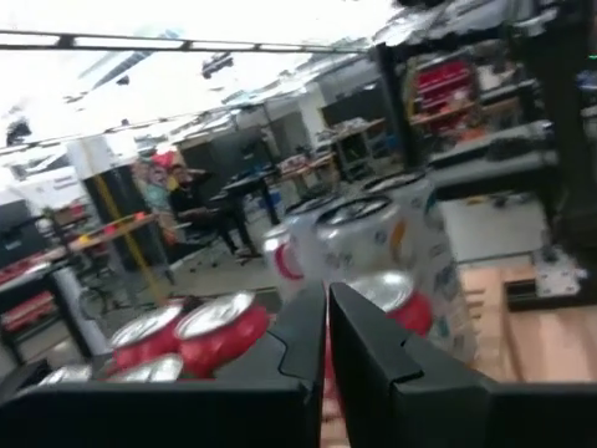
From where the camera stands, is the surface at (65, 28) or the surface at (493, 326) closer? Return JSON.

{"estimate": "surface at (493, 326)"}

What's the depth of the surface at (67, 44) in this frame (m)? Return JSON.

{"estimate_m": 2.93}

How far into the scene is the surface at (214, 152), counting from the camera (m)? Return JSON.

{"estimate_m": 4.41}

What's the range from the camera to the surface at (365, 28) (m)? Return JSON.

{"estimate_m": 5.11}

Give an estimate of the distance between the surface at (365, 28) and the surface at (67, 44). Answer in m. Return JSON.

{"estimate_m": 3.54}

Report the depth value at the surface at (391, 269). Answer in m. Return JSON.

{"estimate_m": 0.25}

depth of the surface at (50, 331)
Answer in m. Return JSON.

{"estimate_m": 3.90}

